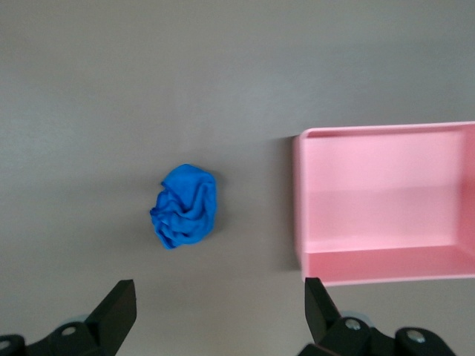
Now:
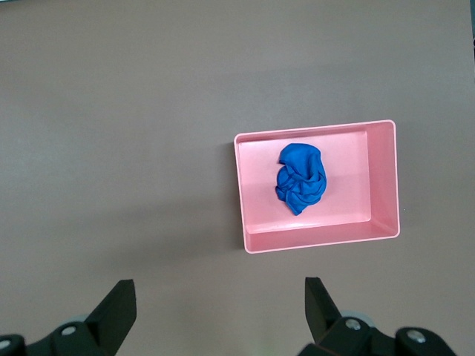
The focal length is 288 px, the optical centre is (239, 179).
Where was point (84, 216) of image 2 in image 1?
[94, 222]
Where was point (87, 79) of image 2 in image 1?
[105, 45]
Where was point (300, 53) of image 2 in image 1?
[385, 23]
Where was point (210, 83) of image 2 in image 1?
[265, 58]
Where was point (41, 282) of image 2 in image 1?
[39, 300]
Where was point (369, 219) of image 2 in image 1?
[454, 243]
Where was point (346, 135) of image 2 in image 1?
[434, 135]
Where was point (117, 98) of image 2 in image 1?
[143, 72]
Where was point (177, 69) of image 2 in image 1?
[223, 37]
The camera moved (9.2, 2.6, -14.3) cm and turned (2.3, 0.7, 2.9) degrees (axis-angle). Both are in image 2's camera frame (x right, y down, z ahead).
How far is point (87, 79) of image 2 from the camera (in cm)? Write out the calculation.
In image 1: (105, 45)
Lens distortion: small
Corrected for the turn = (105, 45) rotated by (-2.3, -0.7, -2.9) degrees = (97, 65)
Disparity in y = 65 - 79 = -14 px
Pixels from centre = 65 - 179 = -114 px
Depth = (focal length · move down - pixels from centre · move ahead) / disparity = (288 · 2.6 - (-114) · (-14.3)) / (-14) = (748.8 - 1630.2) / (-14) = -881.4 / (-14) = 63.0 cm
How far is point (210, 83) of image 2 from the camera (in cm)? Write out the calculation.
In image 1: (265, 58)
Lens distortion: small
Corrected for the turn = (265, 58) rotated by (-2.3, -0.7, -2.9) degrees = (255, 70)
Disparity in x = 255 - 210 = 45 px
Pixels from centre = 255 - 239 = 16 px
Depth = (focal length · move right - pixels from centre · move ahead) / disparity = (288 · 9.2 - 16 · (-14.3)) / 45 = (2649.6 - (-228.8)) / 45 = 2878.4 / 45 = 64.0 cm
